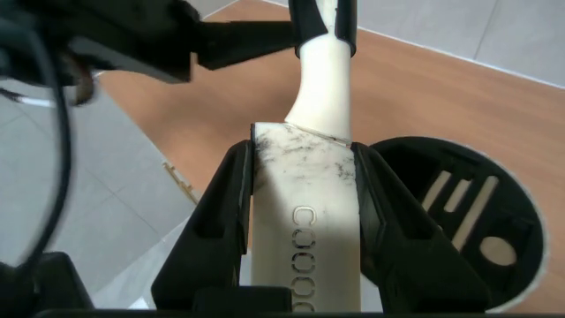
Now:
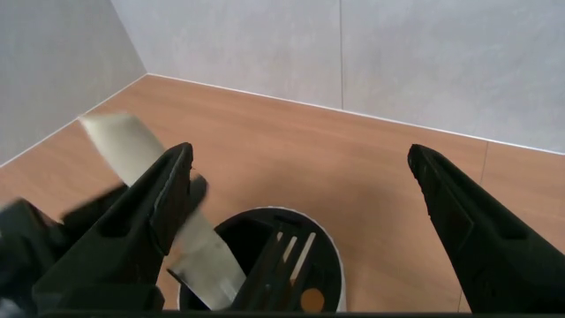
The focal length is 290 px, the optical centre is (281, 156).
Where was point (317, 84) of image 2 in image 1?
[452, 24]
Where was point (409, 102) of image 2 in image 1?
out of view
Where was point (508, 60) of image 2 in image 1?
out of view
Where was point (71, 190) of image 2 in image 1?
[172, 98]
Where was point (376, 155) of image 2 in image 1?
[514, 118]
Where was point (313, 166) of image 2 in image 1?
[431, 118]
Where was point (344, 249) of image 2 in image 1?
hidden
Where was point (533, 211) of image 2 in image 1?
out of view
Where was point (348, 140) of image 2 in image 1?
[478, 97]
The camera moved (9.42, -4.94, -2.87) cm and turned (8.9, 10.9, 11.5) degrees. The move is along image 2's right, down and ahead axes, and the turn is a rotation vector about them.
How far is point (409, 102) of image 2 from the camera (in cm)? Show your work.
Same point in image 1: out of view, so can't triangulate
Estimated depth ≈ 63.4 cm
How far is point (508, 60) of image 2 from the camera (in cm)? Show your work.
Same point in image 1: out of view, so can't triangulate
Estimated depth ≈ 48.5 cm
